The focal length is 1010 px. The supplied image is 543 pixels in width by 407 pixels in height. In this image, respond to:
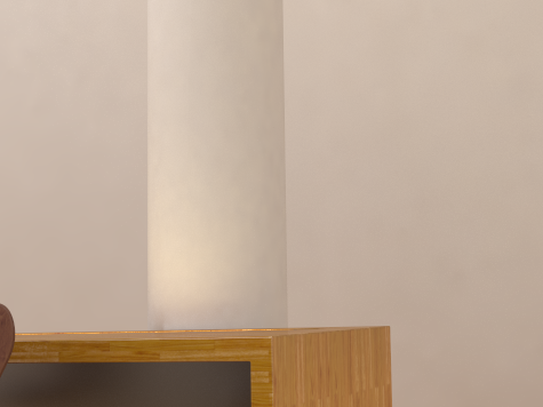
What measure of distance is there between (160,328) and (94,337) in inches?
30.1

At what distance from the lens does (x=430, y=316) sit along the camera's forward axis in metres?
4.47

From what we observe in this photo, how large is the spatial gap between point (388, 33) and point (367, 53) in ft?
0.43

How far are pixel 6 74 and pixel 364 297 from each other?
2327 mm

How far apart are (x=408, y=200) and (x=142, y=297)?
1.44m

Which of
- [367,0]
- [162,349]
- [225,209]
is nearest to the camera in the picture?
[162,349]

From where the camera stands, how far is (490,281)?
4.37m

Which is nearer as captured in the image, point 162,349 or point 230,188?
point 162,349

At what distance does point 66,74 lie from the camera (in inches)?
212

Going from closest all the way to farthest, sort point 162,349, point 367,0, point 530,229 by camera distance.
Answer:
point 162,349
point 530,229
point 367,0

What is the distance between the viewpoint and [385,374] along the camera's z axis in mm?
2649

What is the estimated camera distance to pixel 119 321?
5.13m

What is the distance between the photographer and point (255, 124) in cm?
307

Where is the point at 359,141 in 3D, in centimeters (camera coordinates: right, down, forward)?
(41, -29, 468)

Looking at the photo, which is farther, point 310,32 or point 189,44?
point 310,32

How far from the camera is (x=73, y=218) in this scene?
5294 millimetres

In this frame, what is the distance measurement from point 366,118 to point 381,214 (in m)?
0.45

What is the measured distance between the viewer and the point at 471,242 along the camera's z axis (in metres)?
4.42

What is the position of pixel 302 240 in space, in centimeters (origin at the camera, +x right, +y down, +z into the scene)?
(15, 17, 476)

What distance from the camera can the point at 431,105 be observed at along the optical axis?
179 inches

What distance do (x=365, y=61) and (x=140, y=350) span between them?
2830 mm

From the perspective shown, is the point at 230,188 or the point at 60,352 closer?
the point at 60,352

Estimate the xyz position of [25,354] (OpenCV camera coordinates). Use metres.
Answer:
(-0.52, 0.33, 2.26)
